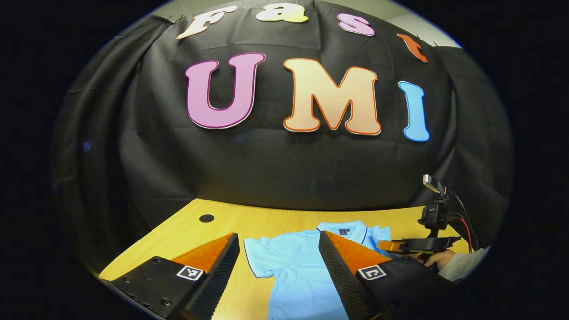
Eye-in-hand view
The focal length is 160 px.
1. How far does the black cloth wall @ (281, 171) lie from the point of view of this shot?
52.2 centimeters
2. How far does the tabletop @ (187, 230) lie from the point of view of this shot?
36.5 centimeters
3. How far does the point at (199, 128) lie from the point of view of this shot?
49.2 centimeters
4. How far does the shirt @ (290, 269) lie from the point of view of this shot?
26.7 centimeters
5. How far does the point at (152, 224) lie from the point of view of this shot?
49.7 centimeters
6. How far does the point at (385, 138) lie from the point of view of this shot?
46.9 centimeters
